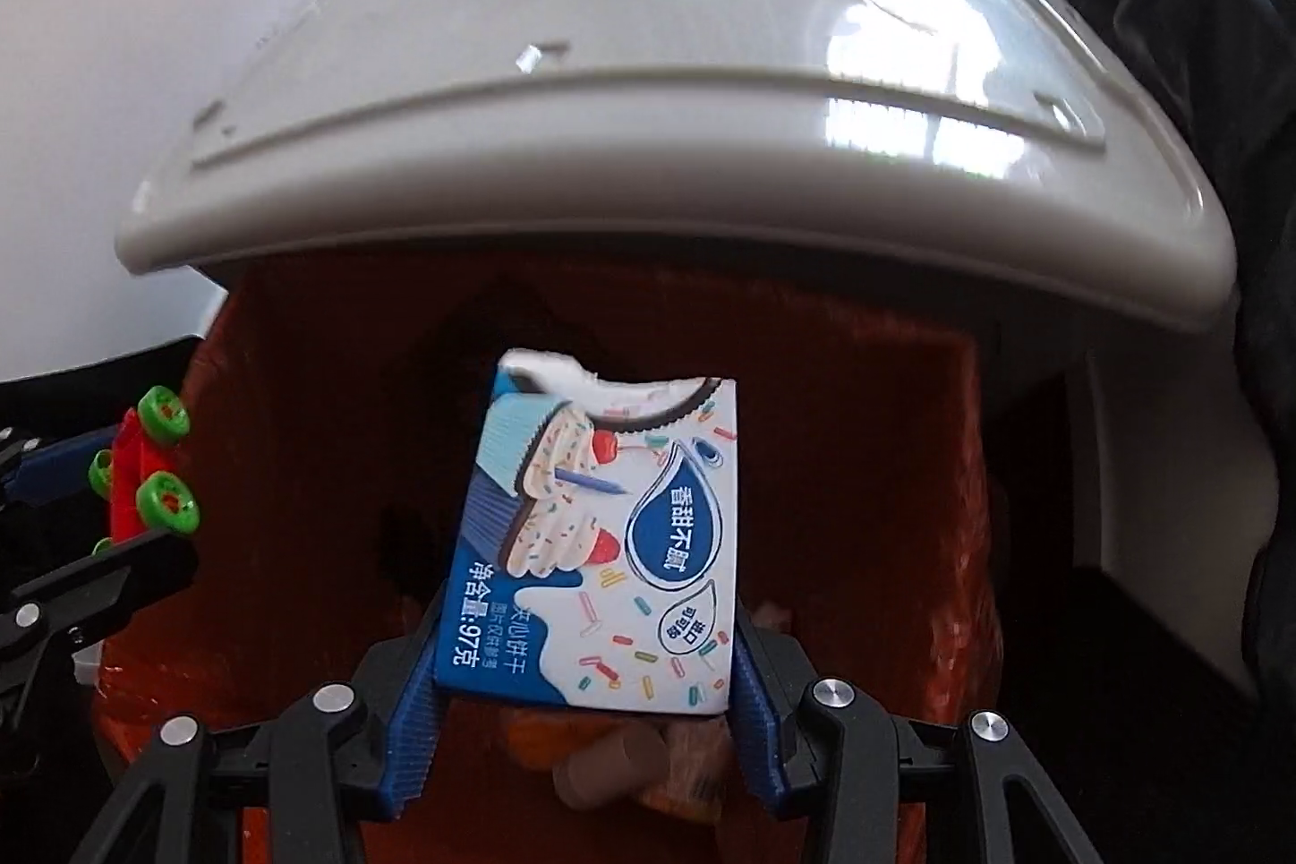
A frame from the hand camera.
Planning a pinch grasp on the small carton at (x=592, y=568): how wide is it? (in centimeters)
About 5.2 cm.

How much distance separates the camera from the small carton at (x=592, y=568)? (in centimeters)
Depth: 9.8 cm.

